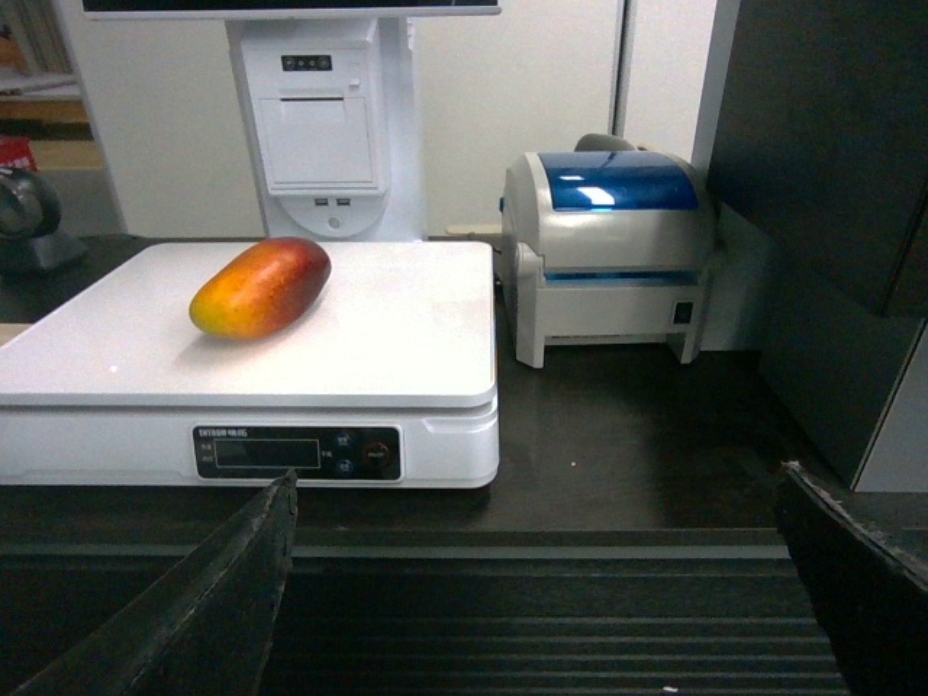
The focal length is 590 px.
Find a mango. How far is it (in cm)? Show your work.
Location: (266, 289)
Edge pixels: (234, 258), (290, 324)
Apparent size = sqrt((290 - 234)**2 + (324 - 258)**2) = 87 px
Physical size ~ 6.0 cm
Distance from the camera = focal length * physical size / apparent size = 590 * 6.0 / 87 = 40.7 cm
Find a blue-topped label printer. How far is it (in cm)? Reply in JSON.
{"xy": [606, 231], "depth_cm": 50.2}
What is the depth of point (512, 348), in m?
0.56
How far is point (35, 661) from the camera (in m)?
0.41
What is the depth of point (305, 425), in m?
0.37
